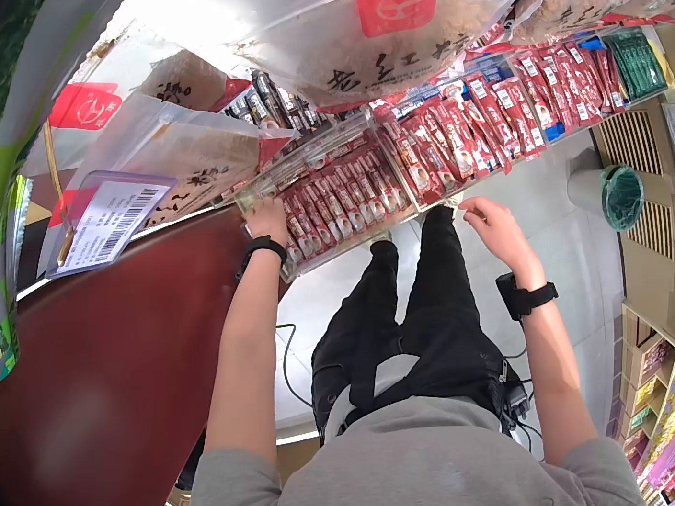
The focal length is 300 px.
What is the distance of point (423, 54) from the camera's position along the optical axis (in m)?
0.154

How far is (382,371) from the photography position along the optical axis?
1.240 feet

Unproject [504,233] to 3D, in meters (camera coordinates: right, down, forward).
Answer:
(0.211, -0.025, 0.332)

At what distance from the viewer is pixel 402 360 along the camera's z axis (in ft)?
1.256

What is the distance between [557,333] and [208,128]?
1.311 feet

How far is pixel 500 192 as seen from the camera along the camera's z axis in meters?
1.010

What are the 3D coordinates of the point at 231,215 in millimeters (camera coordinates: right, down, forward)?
(-236, -80, 618)

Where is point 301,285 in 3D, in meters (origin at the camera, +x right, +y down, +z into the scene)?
(-0.160, 0.144, 1.298)

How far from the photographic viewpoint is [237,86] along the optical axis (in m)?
0.257

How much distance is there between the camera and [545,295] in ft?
0.982

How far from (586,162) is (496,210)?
1128 mm

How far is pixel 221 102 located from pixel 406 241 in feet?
3.072

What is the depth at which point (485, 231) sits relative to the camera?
35.1cm

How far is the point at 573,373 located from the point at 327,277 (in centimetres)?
103.6

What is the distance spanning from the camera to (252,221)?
0.494m

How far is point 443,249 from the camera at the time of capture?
2.350ft

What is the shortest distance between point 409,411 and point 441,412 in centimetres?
3.6
